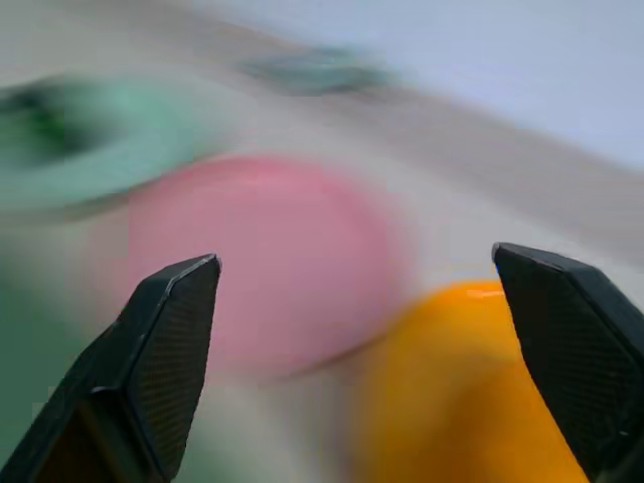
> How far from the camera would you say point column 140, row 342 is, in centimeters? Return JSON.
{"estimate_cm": 6.2}
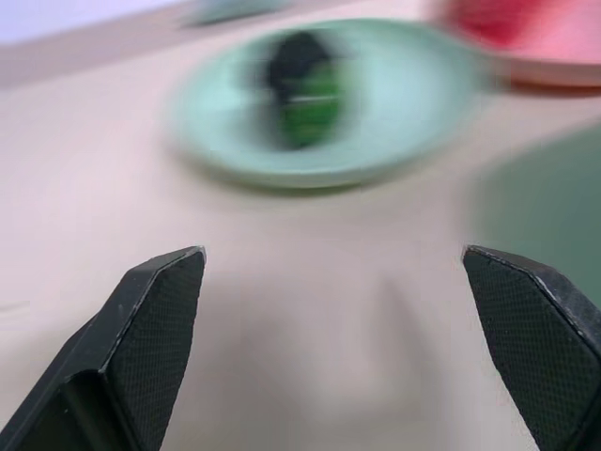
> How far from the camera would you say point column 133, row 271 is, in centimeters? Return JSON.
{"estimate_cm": 7.6}
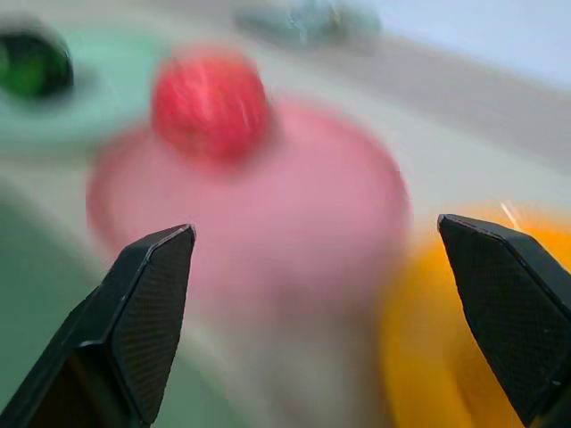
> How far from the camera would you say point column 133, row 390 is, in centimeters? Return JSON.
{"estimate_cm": 6.2}
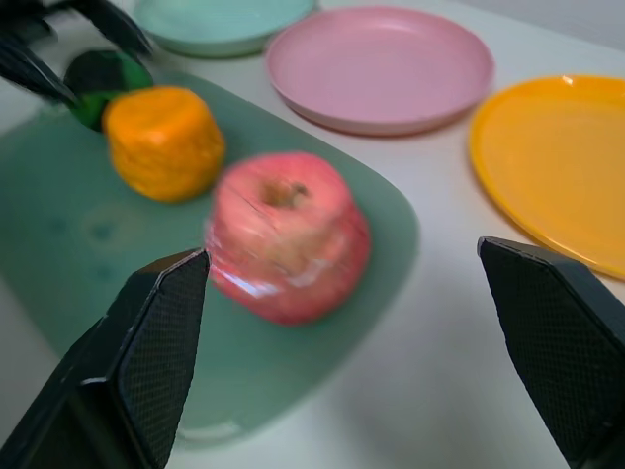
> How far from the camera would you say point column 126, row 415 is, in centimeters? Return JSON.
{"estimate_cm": 5.8}
